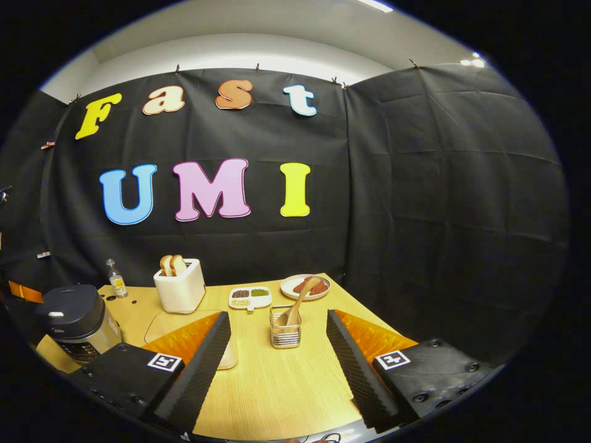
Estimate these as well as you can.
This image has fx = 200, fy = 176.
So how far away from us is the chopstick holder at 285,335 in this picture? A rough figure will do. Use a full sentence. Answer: Looking through the camera, the chopstick holder at 285,335 is about 0.41 m away.
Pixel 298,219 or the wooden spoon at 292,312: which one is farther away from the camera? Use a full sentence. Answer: Out of pixel 298,219 and the wooden spoon at 292,312, the one further from the camera is pixel 298,219.
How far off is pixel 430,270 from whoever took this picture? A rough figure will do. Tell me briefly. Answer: The z-distance from the camera to pixel 430,270 is 0.80 m.
